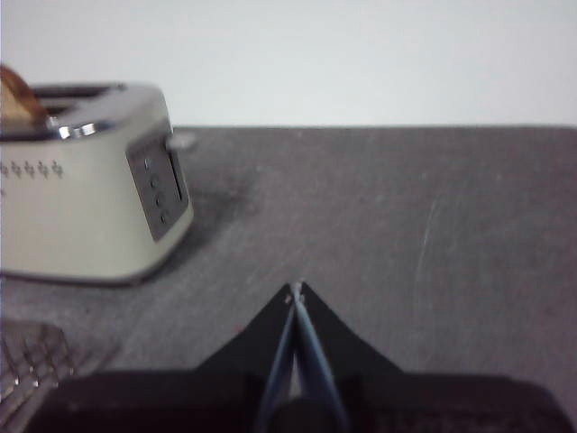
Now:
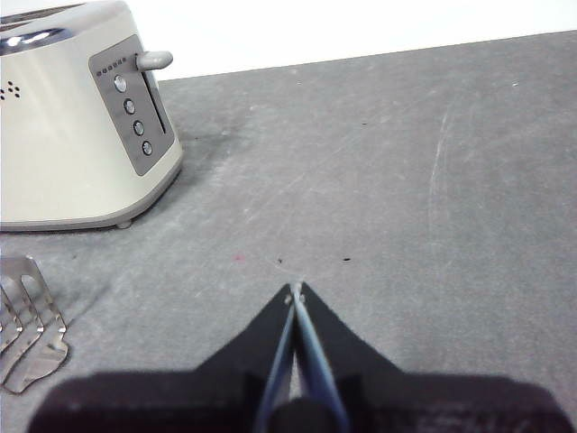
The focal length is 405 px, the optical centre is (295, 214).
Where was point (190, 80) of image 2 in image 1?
[201, 131]
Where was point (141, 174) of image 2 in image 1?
[156, 240]
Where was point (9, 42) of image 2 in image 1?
[60, 132]
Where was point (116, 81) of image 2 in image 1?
[146, 161]
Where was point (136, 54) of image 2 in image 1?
[165, 135]
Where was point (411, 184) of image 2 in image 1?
[400, 271]
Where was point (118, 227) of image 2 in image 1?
[129, 285]
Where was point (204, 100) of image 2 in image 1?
[213, 155]
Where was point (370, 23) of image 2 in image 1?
[373, 99]
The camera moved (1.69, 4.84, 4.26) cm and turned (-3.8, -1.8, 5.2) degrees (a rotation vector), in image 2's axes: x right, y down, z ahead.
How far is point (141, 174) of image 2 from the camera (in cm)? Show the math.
Same point in image 1: (156, 240)
Lens distortion: small
Corrected for the turn = (156, 240) rotated by (3.8, 1.8, -5.2) degrees = (172, 225)
Disparity in y = 225 - 174 = 51 px
Pixels from centre = 225 - 214 = 11 px
Depth = (focal length × move down - pixels from centre × move ahead) / disparity = (405 × 4.84 - 11 × 4.26) / 51 = (1960.2 - 46.86) / 51 = 1913.34 / 51 = 37.5 cm
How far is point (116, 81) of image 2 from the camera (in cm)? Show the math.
Same point in image 1: (146, 161)
Lens distortion: small
Corrected for the turn = (146, 161) rotated by (3.8, 1.8, -5.2) degrees = (154, 147)
Disparity in y = 147 - 81 = 66 px
Pixels from centre = 147 - 214 = -67 px
Depth = (focal length × move down - pixels from centre × move ahead) / disparity = (405 × 4.84 - (-67) × 4.26) / 66 = (1960.2 - (-285.42)) / 66 = 2245.62 / 66 = 34.0 cm
